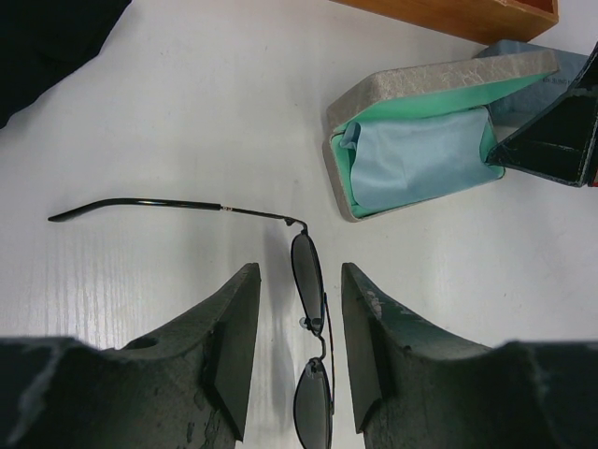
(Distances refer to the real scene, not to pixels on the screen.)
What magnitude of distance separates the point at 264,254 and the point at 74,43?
0.548ft

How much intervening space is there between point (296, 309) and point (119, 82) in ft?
0.61

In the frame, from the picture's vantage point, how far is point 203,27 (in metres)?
0.25

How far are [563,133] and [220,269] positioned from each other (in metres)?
0.26

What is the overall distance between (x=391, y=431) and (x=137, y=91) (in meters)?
0.24

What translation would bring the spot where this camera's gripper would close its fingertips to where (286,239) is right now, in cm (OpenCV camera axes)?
(-1.0, -0.8, 10.6)

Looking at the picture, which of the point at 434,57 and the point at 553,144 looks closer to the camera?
the point at 553,144

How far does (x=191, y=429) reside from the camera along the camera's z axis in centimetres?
6.4

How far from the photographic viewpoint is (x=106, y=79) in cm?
22.4

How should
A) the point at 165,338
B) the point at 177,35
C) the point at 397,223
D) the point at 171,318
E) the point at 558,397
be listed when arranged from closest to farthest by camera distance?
the point at 558,397 → the point at 165,338 → the point at 171,318 → the point at 177,35 → the point at 397,223

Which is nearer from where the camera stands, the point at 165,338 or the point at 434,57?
the point at 165,338

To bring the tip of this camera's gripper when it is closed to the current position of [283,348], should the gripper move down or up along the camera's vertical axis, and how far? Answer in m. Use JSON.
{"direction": "down", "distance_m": 0.065}

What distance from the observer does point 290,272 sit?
0.830ft

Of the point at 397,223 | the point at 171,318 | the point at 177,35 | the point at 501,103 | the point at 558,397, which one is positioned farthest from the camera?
the point at 501,103

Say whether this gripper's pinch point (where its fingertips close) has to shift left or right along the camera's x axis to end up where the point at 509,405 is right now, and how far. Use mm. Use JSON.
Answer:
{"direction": "right", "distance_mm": 22}

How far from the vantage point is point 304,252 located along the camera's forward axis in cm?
22.3

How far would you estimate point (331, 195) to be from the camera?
27.1 centimetres

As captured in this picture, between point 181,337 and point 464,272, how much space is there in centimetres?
28.3

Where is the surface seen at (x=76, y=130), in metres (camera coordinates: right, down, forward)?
(-0.136, -0.056, 0.215)

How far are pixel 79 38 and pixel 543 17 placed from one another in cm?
35.6

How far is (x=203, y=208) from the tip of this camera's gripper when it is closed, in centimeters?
11.0

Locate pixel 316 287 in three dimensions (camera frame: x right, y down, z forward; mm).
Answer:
(7, 36, 207)

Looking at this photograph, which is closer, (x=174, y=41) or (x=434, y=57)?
(x=174, y=41)

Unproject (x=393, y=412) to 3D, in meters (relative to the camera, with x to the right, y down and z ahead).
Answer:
(0.016, 0.033, 0.063)

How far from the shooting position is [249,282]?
0.12 metres

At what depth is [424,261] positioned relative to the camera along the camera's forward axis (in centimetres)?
29.4

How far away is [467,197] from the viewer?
0.32m
